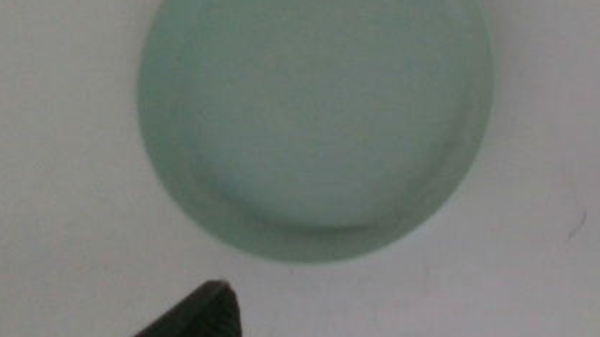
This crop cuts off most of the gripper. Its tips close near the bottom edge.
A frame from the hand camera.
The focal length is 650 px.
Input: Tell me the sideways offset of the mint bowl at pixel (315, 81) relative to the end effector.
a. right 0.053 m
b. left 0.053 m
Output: b
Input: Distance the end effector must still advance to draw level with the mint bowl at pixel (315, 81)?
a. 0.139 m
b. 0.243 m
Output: b
